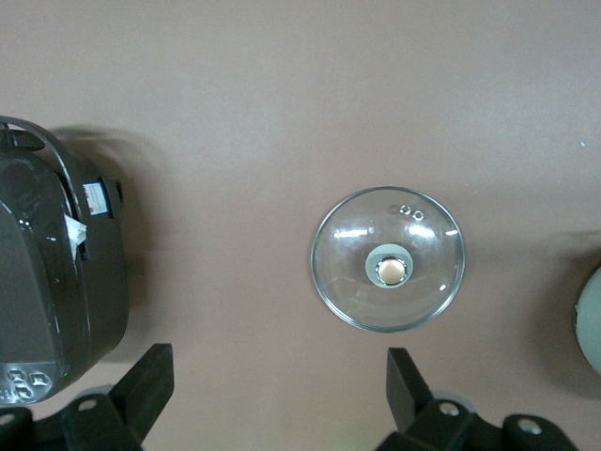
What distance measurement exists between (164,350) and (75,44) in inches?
24.46

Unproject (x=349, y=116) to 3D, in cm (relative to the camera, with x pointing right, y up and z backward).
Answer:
(7.0, 17.2, -55.2)

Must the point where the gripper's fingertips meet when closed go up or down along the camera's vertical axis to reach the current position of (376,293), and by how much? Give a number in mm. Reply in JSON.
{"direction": "down", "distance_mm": 43}

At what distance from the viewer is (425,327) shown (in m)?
0.600

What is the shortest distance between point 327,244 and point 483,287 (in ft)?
0.847

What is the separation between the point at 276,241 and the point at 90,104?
1.227 feet

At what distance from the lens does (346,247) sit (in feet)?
1.929

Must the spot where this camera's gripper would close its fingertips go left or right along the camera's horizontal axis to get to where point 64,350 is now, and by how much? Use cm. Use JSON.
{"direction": "left", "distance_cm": 30.4}

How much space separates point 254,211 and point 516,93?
0.430 metres

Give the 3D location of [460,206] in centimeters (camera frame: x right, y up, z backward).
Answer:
(24.3, 3.6, -56.1)

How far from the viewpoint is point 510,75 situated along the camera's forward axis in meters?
0.521

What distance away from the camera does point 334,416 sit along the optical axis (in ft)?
2.120

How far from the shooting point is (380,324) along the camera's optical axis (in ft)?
1.984

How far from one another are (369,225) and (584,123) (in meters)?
0.341

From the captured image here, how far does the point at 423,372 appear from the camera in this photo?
2.016 feet

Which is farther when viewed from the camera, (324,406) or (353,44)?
(324,406)

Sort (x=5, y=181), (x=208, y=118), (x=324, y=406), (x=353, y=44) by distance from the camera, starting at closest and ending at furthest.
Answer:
(x=5, y=181), (x=353, y=44), (x=208, y=118), (x=324, y=406)

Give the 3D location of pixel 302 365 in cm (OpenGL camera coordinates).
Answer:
(-0.1, -23.6, -63.4)

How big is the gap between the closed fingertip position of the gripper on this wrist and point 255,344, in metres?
0.497

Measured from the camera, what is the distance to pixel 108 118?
1.926 ft

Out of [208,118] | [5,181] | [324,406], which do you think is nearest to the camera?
[5,181]

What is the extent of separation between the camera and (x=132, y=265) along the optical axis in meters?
0.631

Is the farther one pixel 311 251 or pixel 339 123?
pixel 311 251

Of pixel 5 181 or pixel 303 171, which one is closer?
pixel 5 181

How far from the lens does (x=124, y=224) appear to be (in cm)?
61.8

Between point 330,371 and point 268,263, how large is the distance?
21.9 centimetres

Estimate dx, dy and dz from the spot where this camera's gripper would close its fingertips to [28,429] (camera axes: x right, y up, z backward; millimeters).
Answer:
(-63, 9, 67)
